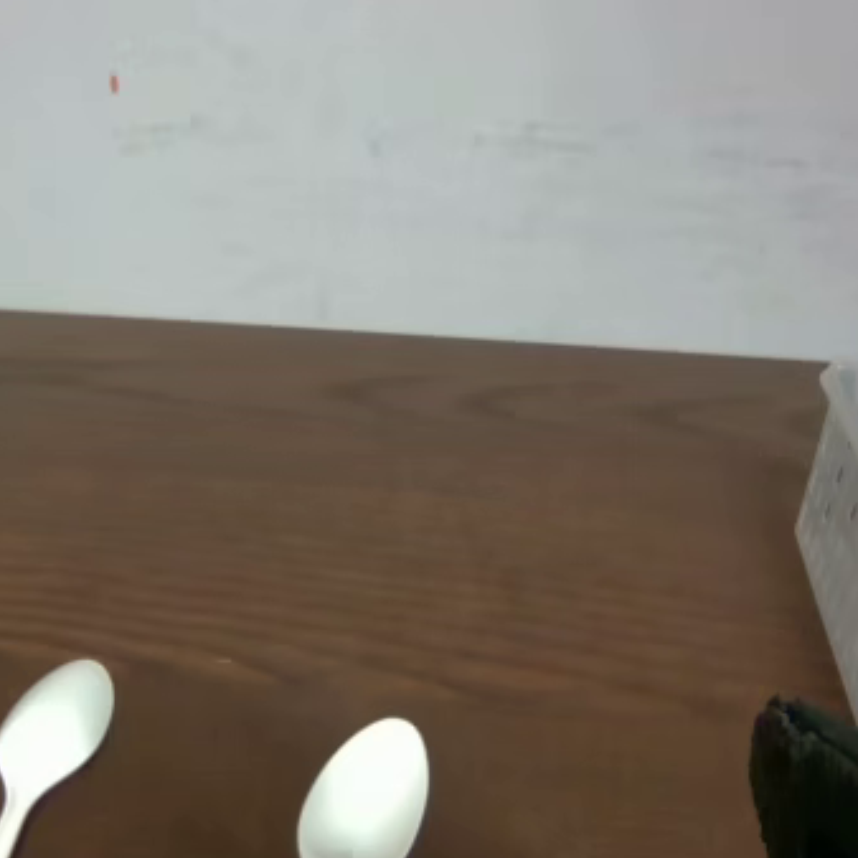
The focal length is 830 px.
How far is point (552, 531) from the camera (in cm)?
41.7
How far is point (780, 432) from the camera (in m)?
0.516
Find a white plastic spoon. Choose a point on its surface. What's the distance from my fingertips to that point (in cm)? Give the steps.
Where the fingertips would meet: at (352, 745), depth ≈ 9.5 cm
White plastic spoon: at (366, 795), depth ≈ 26.9 cm
Ahead = object depth − fingertip depth = 26.9 − 9.5 = 17.4 cm
Right of the fingertips ≈ 0.3 cm
Down from the fingertips ≈ 7.8 cm
Total distance = √(ahead² + right² + down²) = √(17.4² + 0.3² + 7.8²) = 19.1 cm
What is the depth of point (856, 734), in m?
0.079
